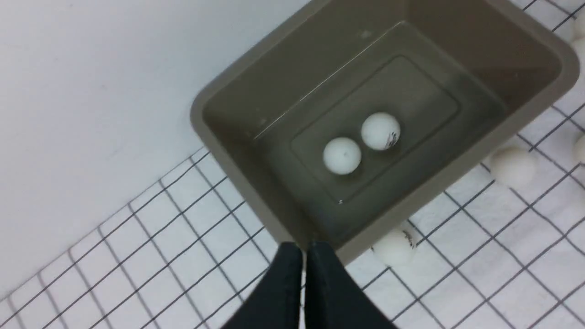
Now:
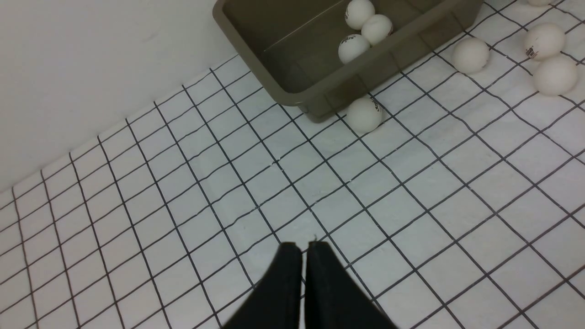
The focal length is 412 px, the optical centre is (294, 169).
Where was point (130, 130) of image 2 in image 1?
[110, 244]
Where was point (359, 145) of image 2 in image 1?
[390, 277]
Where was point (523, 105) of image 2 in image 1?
[577, 230]
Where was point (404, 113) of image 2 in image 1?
[438, 233]
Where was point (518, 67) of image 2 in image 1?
[569, 179]
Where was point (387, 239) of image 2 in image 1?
out of view
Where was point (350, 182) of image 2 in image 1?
out of view
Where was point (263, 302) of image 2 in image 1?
on the gripper
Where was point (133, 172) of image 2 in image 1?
[123, 304]
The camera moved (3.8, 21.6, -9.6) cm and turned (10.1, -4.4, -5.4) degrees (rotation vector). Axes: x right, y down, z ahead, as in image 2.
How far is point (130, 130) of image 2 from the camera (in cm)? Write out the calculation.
Match in image 1: (110, 244)
Lens distortion: small
With the camera's turn undone = (110, 244) rotated by (-10.1, 4.4, 5.4) degrees = (130, 302)
Parallax in y = 302 - 130 = 172 px
Pixels from centre = 302 - 169 = 133 px
Depth = (focal length × move down - pixels from centre × move ahead) / parallax = (412 × 21.6 - 133 × (-9.6)) / 172 = (8899.2 - (-1276.8)) / 172 = 10176 / 172 = 59.2 cm
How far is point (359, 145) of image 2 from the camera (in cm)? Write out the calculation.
Match in image 1: (390, 277)
Lens distortion: small
With the camera's turn undone = (390, 277) rotated by (-10.1, 4.4, 5.4) degrees = (417, 374)
Parallax in y = 374 - 145 = 229 px
Pixels from centre = 374 - 169 = 205 px
Depth = (focal length × move down - pixels from centre × move ahead) / parallax = (412 × 21.6 - 205 × (-9.6)) / 229 = (8899.2 - (-1968)) / 229 = 10867.2 / 229 = 47.5 cm
